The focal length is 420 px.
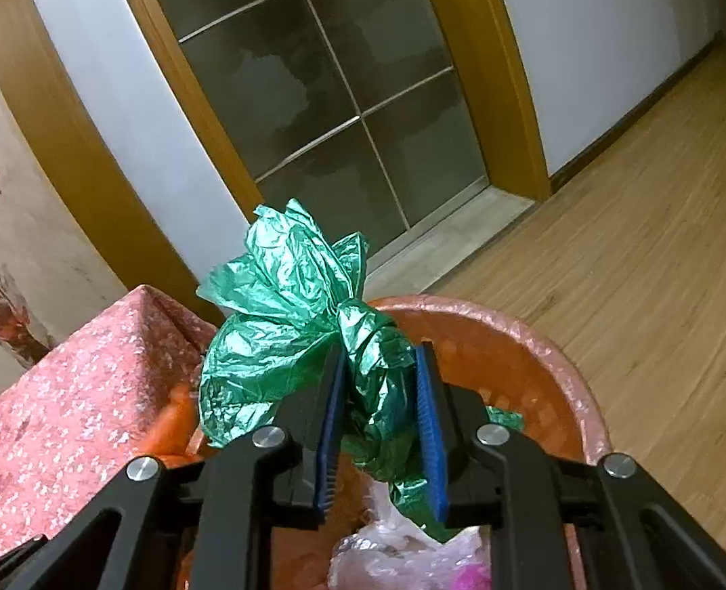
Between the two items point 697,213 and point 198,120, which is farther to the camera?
point 697,213

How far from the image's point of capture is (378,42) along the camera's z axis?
124.9 centimetres

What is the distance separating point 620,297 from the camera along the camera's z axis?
1.067 m

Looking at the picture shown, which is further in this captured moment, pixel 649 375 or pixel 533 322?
pixel 533 322

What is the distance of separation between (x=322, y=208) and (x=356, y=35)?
2.023 feet

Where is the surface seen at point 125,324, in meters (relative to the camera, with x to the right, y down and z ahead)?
(-0.291, 0.042, 0.453)

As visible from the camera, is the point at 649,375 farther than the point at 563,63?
No

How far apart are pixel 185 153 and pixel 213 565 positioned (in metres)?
0.989

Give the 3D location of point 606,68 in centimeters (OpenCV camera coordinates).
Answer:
(109.4, -99.2, 143.5)

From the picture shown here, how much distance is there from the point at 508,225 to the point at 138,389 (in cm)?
145.0

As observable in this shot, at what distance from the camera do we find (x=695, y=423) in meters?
0.714

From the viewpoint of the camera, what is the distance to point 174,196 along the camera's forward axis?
0.908m

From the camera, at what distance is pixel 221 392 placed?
13.6cm

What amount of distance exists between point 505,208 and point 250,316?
1.618 m

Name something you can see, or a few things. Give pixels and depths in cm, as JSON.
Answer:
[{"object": "bin", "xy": [560, 362], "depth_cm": 21.3}, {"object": "crinkly green bag", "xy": [289, 328], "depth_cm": 13.3}]

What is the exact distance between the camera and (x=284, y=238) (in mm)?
154

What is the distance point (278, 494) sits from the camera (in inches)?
2.68

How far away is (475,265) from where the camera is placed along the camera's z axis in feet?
4.732
